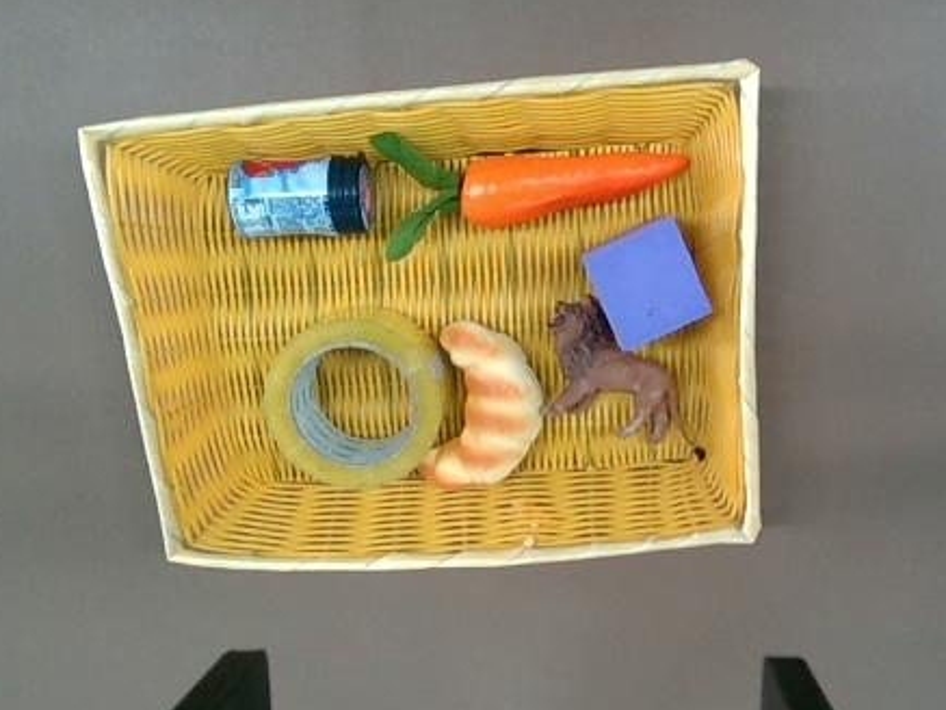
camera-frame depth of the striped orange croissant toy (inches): 21.4
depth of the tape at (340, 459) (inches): 21.5
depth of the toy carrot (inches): 20.2
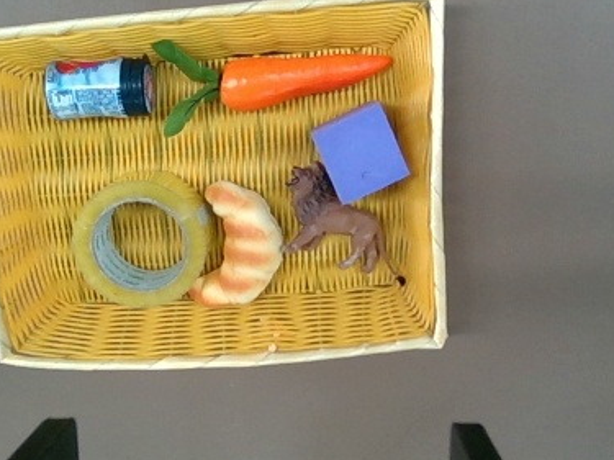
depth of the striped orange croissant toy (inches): 21.5
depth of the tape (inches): 21.5
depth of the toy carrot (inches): 20.3
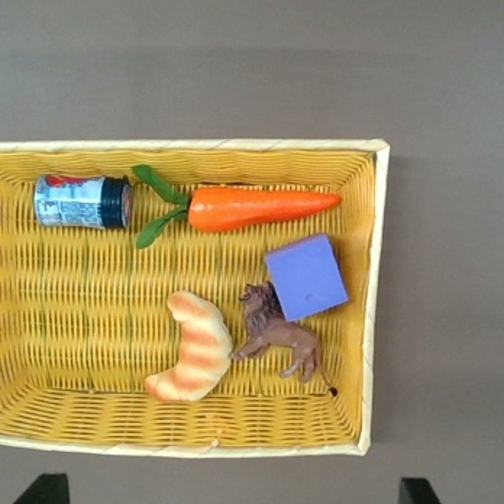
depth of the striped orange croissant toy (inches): 21.3
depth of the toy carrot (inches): 20.4
